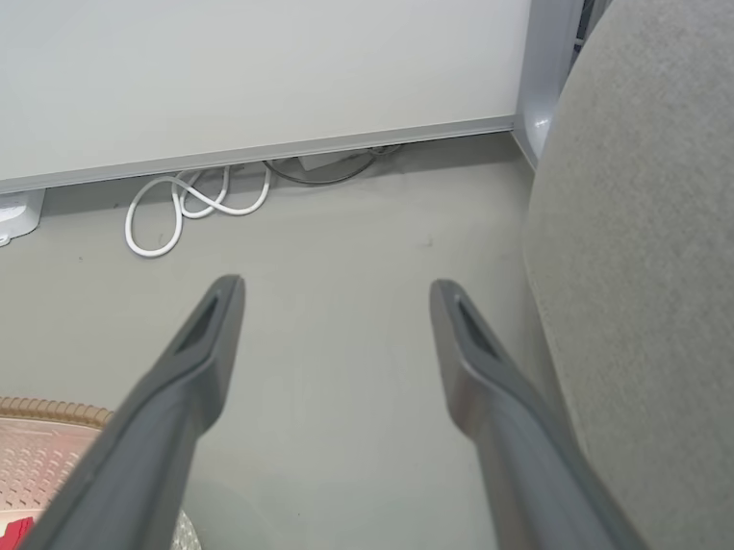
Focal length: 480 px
From the viewpoint of this photo, pixel <558, 482> is 6cm away.
Pixel <647, 104> lies at roughly 19cm from the camera.
Pixel <625, 408> has a depth from the camera of 20cm.
